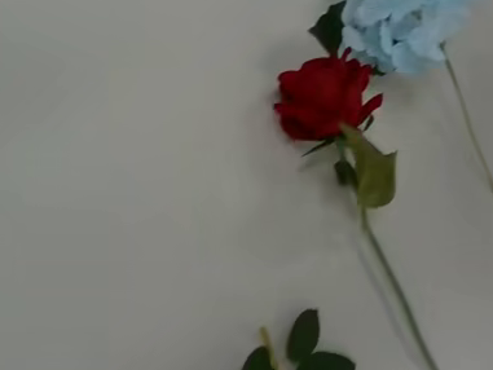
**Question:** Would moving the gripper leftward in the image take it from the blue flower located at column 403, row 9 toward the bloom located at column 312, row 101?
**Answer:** yes

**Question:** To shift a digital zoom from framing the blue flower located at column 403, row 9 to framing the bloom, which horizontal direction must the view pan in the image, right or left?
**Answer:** left

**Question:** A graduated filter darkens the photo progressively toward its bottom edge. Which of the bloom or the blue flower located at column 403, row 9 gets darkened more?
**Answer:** the bloom

